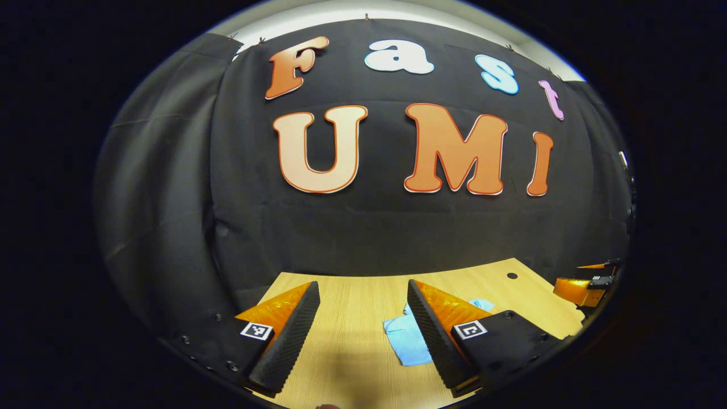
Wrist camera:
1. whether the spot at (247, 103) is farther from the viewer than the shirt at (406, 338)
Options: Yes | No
Yes
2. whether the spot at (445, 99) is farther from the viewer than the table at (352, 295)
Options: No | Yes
No
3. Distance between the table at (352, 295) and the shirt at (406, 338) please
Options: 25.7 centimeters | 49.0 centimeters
25.7 centimeters
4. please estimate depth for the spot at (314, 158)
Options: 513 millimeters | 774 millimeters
513 millimeters
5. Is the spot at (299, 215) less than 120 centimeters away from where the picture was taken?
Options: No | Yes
Yes
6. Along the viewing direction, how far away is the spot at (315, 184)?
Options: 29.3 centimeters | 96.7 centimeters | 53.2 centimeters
53.2 centimeters
